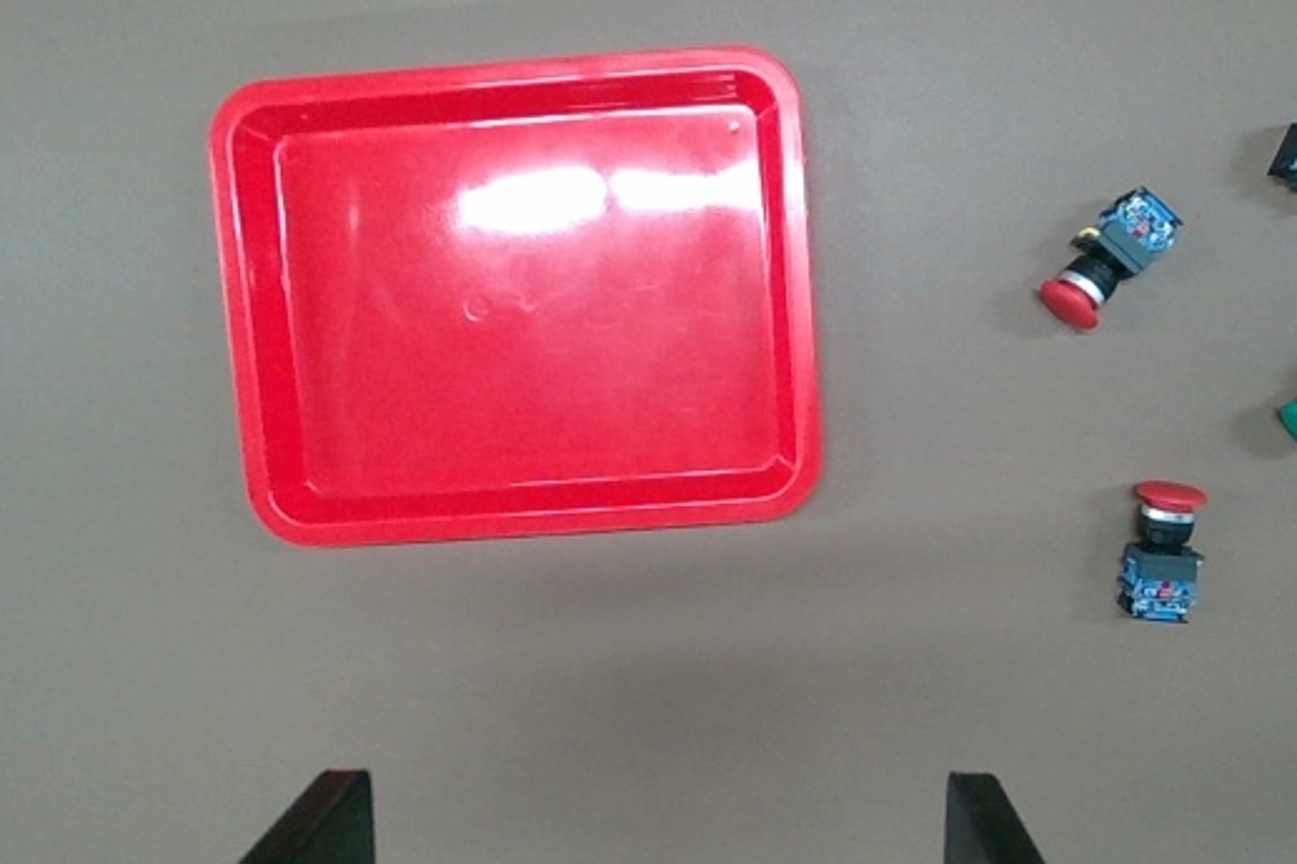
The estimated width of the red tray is 0.328 meters.
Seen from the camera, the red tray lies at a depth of 0.569 meters.
